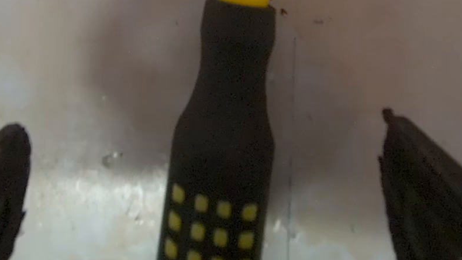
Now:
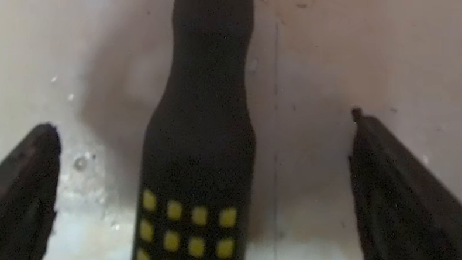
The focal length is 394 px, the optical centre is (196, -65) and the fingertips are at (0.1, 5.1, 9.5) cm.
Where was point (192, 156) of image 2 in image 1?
[217, 156]
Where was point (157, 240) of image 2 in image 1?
[184, 230]
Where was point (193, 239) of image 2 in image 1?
[218, 231]
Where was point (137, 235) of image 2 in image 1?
[165, 225]
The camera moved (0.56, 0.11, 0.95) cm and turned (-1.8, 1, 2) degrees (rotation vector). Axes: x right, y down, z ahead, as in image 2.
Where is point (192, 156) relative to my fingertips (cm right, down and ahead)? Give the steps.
Match in image 1: (217, 156)
Lens distortion: small
With the camera's turn undone = (217, 156) rotated by (1.8, -1, -2) degrees = (217, 139)
Disparity in x = 217 - 192 = 25 px
Pixels from centre = 217 - 196 = 21 px
Depth = (focal length * move right - pixels from centre * move ahead) / disparity = (394 * 0.56 - 21 * 0.95) / 25 = (220.64 - 19.95) / 25 = 200.69 / 25 = 8.0 cm
Right of the camera ~ -0.1 cm
Down from the camera ~ 4.2 cm
From the fingertips = (right, down, depth) - fingertips = (-0.1, 4.2, 8.0) - (0.1, 5.1, 9.5) = (-0.2, -0.9, -1.5) cm
Between the fingers? maybe
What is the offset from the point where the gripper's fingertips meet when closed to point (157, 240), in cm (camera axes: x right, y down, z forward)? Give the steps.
Match in image 1: (184, 230)
Lens distortion: small
With the camera's turn undone = (184, 230) rotated by (1.8, -1, -2) degrees = (187, 212)
Disparity in x = 187 - 157 = 30 px
Pixels from centre = 187 - 196 = -9 px
Depth = (focal length * move right - pixels from centre * move ahead) / disparity = (394 * 0.56 - (-9) * 0.95) / 30 = (220.64 - (-8.55)) / 30 = 229.19 / 30 = 7.6 cm
Right of the camera ~ -0.8 cm
Down from the camera ~ 5.5 cm
From the fingertips = (right, down, depth) - fingertips = (-0.8, 5.5, 7.6) - (0.1, 5.1, 9.5) = (-0.9, 0.4, -1.9) cm
Between the fingers? yes
